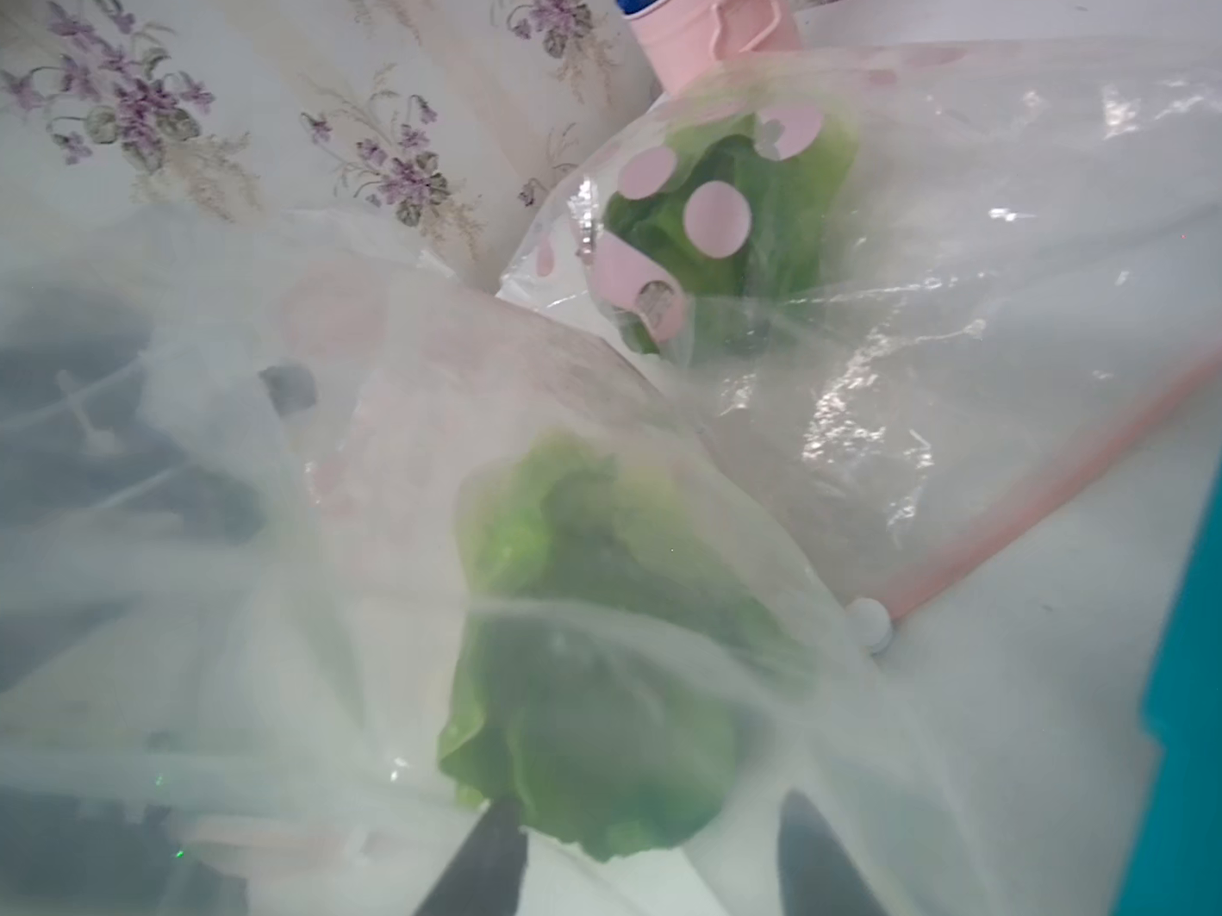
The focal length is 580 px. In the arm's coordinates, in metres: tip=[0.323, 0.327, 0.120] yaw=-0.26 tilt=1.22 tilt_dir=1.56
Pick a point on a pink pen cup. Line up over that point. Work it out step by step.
Pink pen cup: pixel (704, 24)
Spot straight below the gripper: (863, 905)
Error right in the image ~ 0.029 m (measured parallel to the ground, though from here the point appears left of the landing spot)
Error up in the image ~ 0.390 m
Image right, in the arm's axes = (cos(yaw), sin(yaw)) = (cos(-0.26), sin(-0.26)) = (0.966, -0.257)
Image up, in the arm's axes = (-sin(yaw), cos(yaw)) = (0.257, 0.966)
Move = error right * image right + error up * image up = 0.029 * (0.966, -0.257) + 0.390 * (0.257, 0.966) = (0.128, 0.369) m
Target = tip + move = (0.323, 0.327) + (0.128, 0.369) = (0.451, 0.696) m
Length of the move = sqrt(0.128**2 + 0.369**2) = 0.391 m
Lined up before the move (within 0.02 m)? 0.391 >= 0.02, so no
